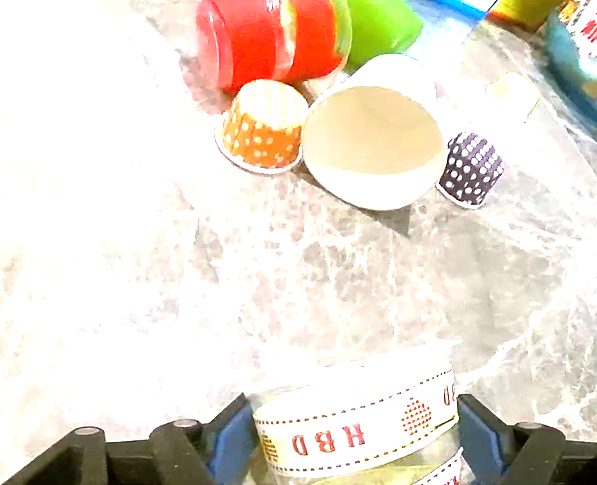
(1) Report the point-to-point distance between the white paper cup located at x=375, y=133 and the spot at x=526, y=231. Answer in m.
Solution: 0.157 metres
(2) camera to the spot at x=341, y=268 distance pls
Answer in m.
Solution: 0.216 metres
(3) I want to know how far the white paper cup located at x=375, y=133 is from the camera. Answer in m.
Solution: 0.210 metres
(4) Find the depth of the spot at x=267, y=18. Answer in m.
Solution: 0.216 metres
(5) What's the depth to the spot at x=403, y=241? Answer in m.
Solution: 0.241 metres
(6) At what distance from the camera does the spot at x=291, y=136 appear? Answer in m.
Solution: 0.219 metres
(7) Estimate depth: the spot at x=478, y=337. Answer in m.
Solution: 0.225 metres
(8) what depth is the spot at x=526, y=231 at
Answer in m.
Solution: 0.294 metres
